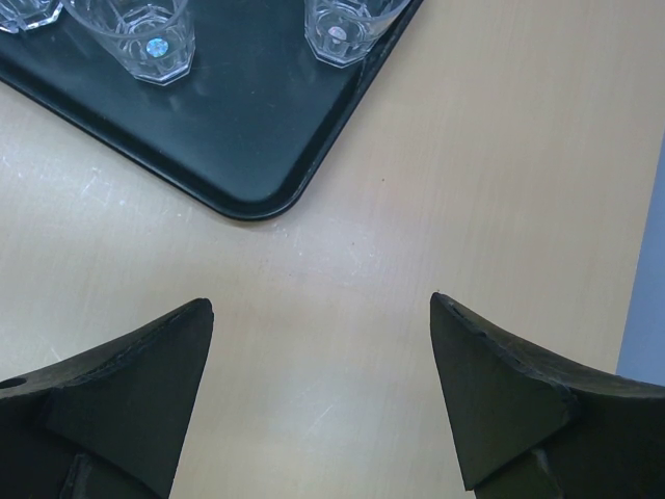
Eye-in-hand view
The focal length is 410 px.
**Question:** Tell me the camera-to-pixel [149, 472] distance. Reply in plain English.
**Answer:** Roughly 0.098 m from the viewpoint.

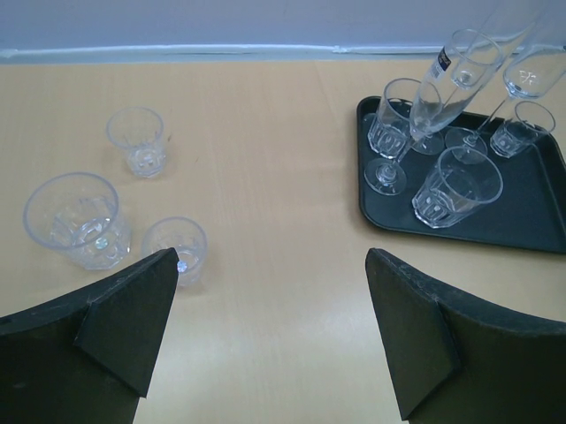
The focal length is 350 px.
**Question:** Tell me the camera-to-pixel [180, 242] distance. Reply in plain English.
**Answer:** Roughly 0.418 m from the viewpoint.

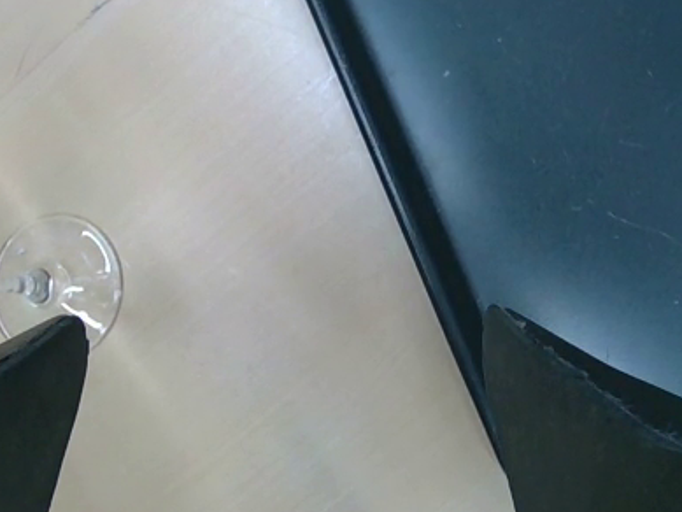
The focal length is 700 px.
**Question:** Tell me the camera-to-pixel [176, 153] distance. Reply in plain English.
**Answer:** Roughly 0.313 m from the viewpoint.

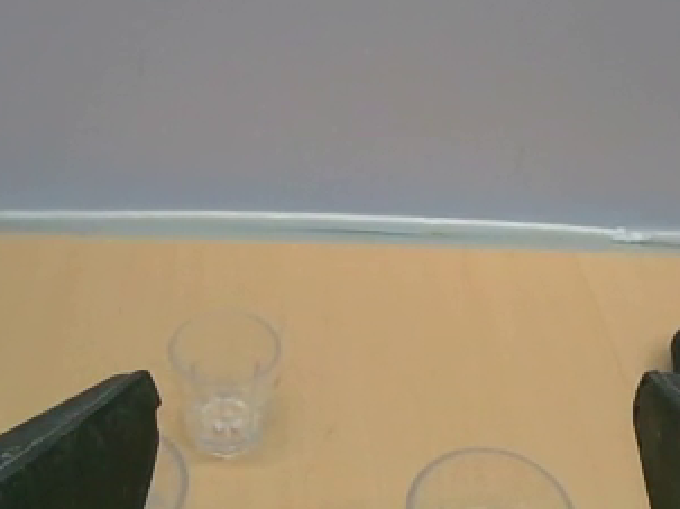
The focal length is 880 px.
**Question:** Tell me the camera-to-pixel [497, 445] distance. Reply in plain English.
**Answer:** Roughly 0.563 m from the viewpoint.

